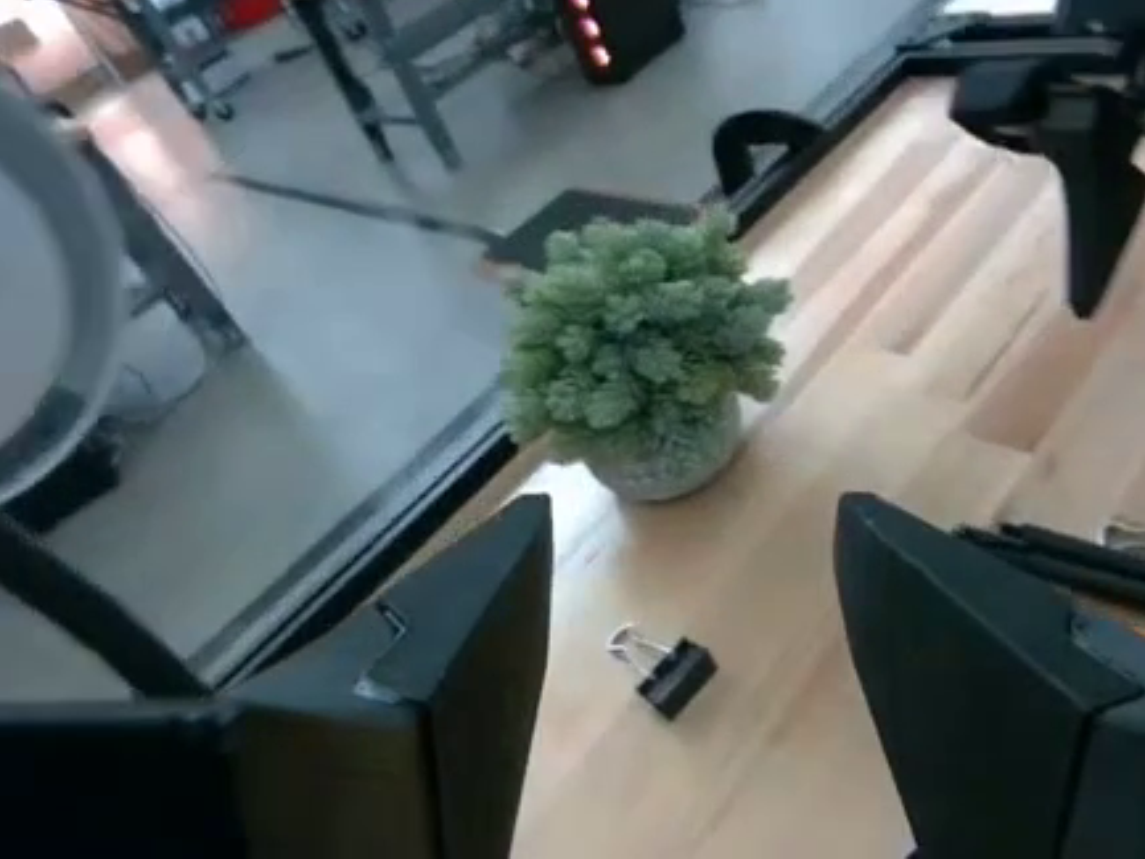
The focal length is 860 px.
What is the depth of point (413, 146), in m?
3.93
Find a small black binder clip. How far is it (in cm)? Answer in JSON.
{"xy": [675, 670], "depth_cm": 37.0}
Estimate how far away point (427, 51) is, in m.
3.45
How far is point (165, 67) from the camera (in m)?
4.63
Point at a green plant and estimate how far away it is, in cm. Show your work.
Position in the image: (641, 344)
Edge pixels: (511, 349), (767, 325)
Apparent size = √((767 − 511)² + (349 − 325)²) = 257 px
Real size ≈ 12.5 cm
Distance from the camera = focal length × real size ÷ apparent size = 860 × 12.5 ÷ 257 = 41.8 cm
